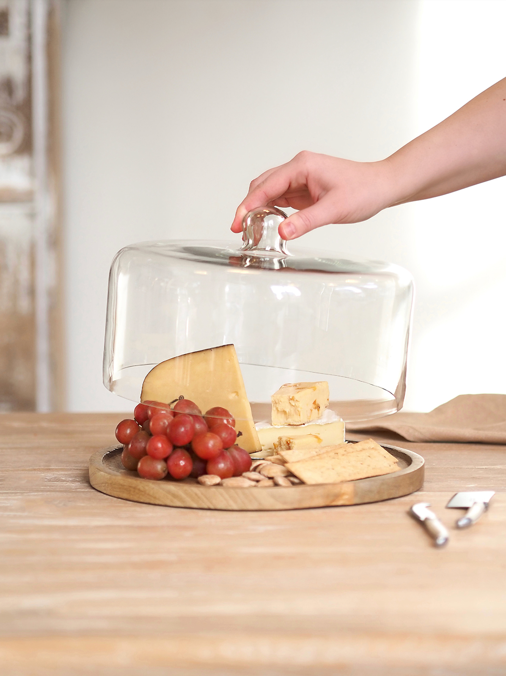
What is the distance between the pile of nuts seen at (255, 476) and the wooden serving tray seen at (254, 495), measured point to point? Tell me briefly. Around 0.040 m, point to point.
What is the distance between the wedge of hard cheese seen at (205, 387) and the glass dome seen at (263, 316), measured point to point? Tell me briefly. Around 0.090 m, point to point.
What is the distance between the cracker seen at (344, 463) and the bunch of red grapes seen at (181, 442), measured point to point? Tell me briefly. Around 0.156 m, point to point.
What is the distance between the spot at pixel (173, 437) and the spot at pixel (273, 352), measured point to point? Tell me briefly. Around 0.132 m, point to point.
What is the distance between the spot at pixel (404, 308) and the spot at pixel (222, 345), measured point to point? Tell me briefly. Around 0.212 m, point to point.
Along the viewing direction, how far away is the cracker seen at (344, 463)? Tell me briefly. Somewhere near 0.989 m.
